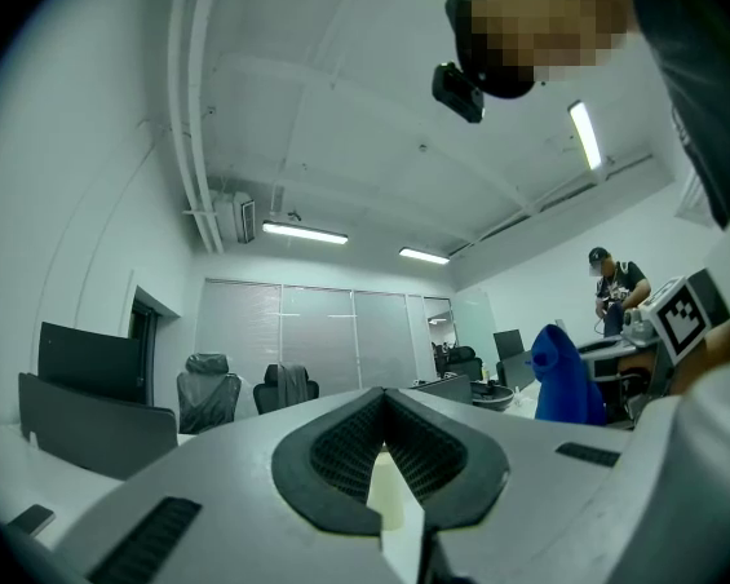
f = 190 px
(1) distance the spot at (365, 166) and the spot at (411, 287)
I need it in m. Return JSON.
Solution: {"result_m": 2.49}
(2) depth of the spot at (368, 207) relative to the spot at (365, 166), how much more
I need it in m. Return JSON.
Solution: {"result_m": 0.54}
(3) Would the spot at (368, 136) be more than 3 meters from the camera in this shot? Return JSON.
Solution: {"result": false}
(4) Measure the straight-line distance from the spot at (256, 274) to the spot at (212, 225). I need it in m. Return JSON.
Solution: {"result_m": 0.95}
